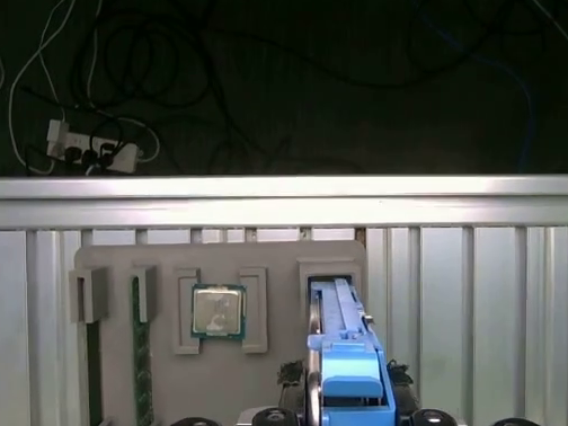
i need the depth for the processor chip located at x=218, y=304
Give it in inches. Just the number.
11.9
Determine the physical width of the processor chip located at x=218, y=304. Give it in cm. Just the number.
3.5
